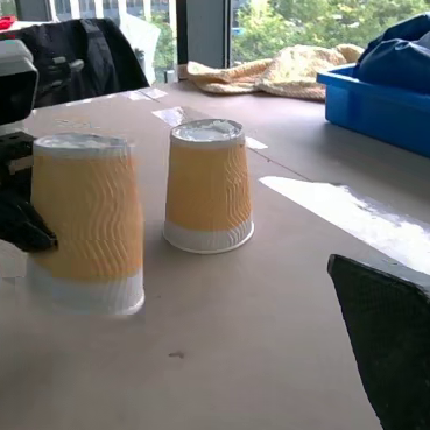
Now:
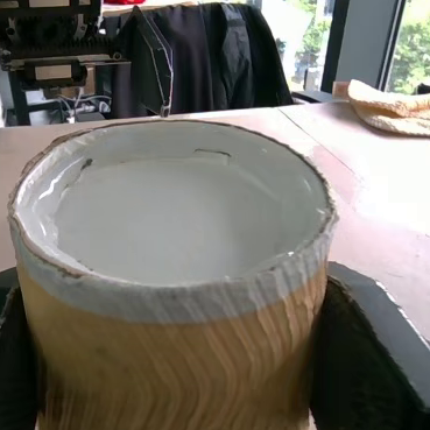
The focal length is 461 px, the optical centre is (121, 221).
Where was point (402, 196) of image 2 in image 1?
hidden
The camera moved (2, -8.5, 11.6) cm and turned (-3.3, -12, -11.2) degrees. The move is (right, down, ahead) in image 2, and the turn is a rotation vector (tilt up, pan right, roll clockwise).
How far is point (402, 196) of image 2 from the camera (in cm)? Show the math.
Same point in image 1: hidden, so can't triangulate
Depth by eye: about 41.7 cm
